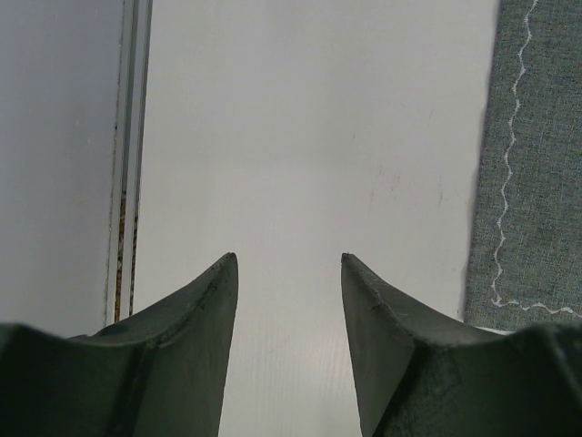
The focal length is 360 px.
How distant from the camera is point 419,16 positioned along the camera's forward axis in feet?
0.83

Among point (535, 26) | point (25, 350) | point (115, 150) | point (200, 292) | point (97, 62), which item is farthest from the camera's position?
point (115, 150)

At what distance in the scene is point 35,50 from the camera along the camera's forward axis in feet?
0.90

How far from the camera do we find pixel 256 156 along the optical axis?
28.6 cm

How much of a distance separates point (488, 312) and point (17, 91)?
38.6 centimetres

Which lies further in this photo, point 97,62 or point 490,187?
point 97,62

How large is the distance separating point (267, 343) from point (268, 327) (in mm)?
14

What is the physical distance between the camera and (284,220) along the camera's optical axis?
283 mm

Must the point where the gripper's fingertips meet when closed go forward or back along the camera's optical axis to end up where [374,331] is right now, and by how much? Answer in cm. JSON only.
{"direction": "back", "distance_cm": 5.9}

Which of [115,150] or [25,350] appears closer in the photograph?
[25,350]

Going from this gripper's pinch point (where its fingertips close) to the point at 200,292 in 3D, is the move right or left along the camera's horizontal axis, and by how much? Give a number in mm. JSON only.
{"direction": "left", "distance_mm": 24}

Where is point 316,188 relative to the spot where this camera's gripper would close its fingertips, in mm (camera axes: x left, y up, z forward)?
(-20, 43, 127)

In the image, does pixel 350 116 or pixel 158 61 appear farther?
pixel 158 61

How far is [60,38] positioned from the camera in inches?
11.55

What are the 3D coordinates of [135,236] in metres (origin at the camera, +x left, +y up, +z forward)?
(0.142, -0.015, 0.319)

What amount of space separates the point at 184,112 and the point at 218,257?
126mm

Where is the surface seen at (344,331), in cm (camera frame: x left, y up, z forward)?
(-4.0, -8.8, 27.7)

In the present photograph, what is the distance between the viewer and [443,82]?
0.25 m

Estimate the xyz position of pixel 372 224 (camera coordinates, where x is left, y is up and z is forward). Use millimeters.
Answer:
(-60, -4, 268)

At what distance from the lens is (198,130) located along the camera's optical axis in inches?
11.66

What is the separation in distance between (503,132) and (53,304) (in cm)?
39.5

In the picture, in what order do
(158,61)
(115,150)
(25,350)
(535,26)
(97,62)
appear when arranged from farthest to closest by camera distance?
(115,150), (97,62), (158,61), (535,26), (25,350)

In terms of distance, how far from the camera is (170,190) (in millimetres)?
305

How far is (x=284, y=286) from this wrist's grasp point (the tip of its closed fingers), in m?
0.14

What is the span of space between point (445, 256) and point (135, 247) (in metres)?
0.26

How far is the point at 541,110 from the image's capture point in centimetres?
23.9

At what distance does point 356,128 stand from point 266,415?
244mm
